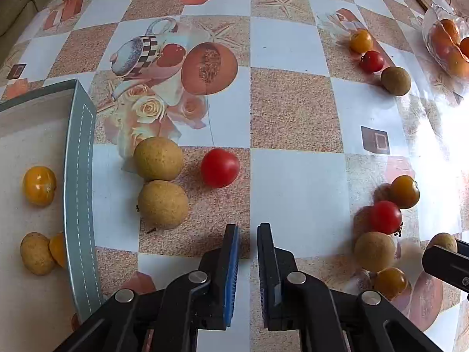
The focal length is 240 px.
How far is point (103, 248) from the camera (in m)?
0.118
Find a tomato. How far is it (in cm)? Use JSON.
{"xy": [219, 167], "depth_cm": 12.3}
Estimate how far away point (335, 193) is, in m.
0.143
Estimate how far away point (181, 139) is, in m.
0.145
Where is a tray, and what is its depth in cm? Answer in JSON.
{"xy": [81, 176], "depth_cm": 11.2}
